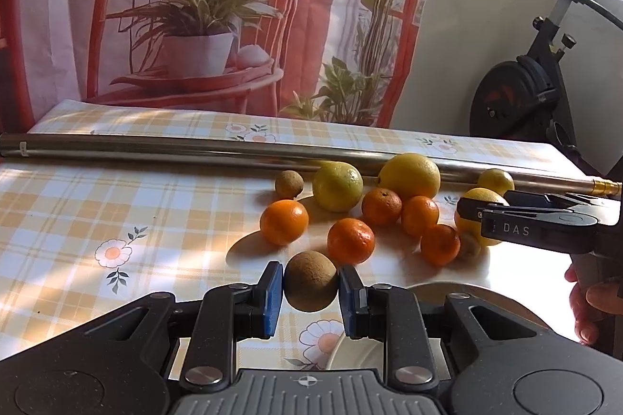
If arms enter from the left and right edges of the photo and the nearer arm always does the grasp, should the right arm take the lemon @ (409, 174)? Answer: yes
To stop the small brown round fruit @ (311, 284) from being pushed sideways into the lemon, which side of the small brown round fruit @ (311, 284) should a stopper go on, left or right, as the camera sees it? Answer: right
